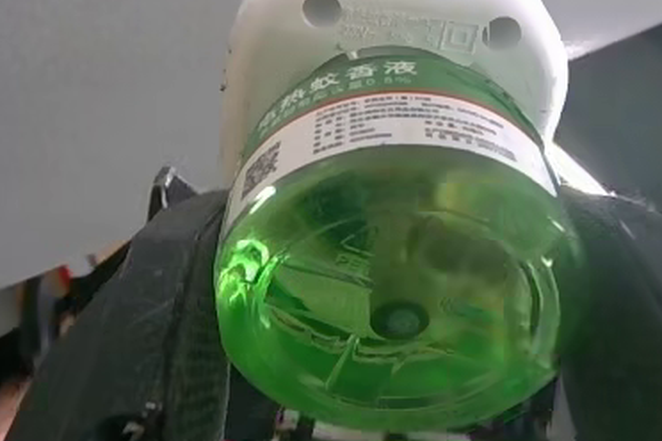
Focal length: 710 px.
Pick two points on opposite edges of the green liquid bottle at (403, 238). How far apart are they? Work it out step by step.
Physical size: about 4.7 cm
Edges: (365, 430), (440, 56)
Size in the image = sqrt((440 - 365)^2 + (430 - 56)^2) = 381 px
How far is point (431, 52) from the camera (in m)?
0.087
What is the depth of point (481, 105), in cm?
8.1
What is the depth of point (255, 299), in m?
0.079
